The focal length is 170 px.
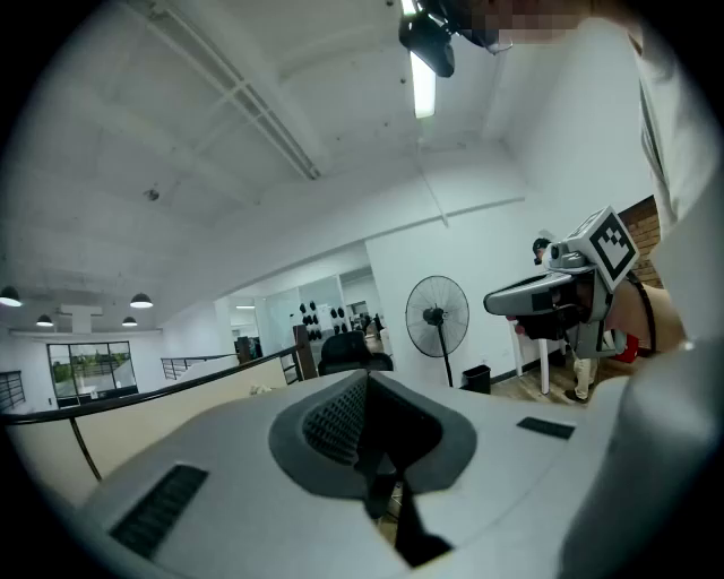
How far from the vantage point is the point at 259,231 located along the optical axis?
254.5cm

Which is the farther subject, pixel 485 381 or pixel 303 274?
pixel 303 274

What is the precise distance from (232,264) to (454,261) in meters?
3.580

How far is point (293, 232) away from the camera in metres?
2.383

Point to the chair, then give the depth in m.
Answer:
(350, 354), 1.019 m

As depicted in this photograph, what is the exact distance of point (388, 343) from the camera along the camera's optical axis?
2.993 metres

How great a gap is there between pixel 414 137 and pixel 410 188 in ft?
2.606

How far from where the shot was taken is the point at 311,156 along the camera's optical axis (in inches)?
75.91

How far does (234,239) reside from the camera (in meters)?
2.678

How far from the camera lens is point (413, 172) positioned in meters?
2.045

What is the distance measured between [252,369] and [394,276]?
5.936ft

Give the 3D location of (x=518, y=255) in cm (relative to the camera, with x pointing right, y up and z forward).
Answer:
(194.7, 41.3, 171.3)

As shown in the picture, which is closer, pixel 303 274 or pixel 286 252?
pixel 286 252

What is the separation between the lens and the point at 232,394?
1042 millimetres

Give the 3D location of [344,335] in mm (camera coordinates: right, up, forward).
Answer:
(-130, -305, 1060)

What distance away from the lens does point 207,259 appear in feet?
9.363

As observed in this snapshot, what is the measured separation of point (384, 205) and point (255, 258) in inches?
86.56
